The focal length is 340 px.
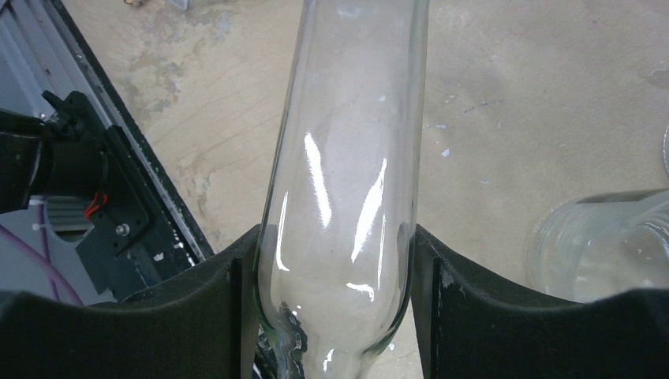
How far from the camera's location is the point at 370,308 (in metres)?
0.115

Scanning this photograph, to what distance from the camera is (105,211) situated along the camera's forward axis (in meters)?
0.379

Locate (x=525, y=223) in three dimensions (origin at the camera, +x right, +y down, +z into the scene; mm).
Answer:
(138, 21, 254)

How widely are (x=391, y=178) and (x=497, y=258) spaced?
0.577ft

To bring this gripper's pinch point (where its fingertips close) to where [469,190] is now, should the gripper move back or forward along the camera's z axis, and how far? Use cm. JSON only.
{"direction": "forward", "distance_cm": 11.8}

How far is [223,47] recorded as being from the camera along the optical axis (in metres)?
0.349

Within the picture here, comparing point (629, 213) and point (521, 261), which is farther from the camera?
point (521, 261)

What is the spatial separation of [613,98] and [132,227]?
1.466 ft

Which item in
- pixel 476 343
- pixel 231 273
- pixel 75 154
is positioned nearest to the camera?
pixel 476 343

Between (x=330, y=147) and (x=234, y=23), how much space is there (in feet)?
0.945

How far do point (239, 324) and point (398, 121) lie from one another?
0.089 m

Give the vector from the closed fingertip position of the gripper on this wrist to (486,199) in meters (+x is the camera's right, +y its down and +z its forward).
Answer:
(0.114, -0.012, 0.114)

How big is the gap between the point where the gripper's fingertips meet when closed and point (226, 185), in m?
0.225

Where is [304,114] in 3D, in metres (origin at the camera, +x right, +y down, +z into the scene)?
(-0.014, -0.031, 0.132)

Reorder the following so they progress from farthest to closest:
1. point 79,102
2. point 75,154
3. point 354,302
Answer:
point 79,102
point 75,154
point 354,302

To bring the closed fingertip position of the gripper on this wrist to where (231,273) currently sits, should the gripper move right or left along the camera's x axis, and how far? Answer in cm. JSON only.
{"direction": "left", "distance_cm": 2.8}

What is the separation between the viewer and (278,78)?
326mm

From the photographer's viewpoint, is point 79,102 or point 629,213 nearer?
point 629,213

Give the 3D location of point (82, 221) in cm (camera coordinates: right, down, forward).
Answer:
(-30.0, 3.0, 39.3)

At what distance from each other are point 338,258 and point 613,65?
0.834 feet

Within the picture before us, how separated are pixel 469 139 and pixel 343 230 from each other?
188 mm

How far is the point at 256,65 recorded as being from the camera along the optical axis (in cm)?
33.6

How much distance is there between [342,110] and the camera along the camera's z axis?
13.0 centimetres

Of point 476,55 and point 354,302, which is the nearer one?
point 354,302

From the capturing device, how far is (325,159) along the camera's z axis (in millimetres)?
127

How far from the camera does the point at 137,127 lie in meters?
0.385

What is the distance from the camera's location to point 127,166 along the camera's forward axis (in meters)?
0.379
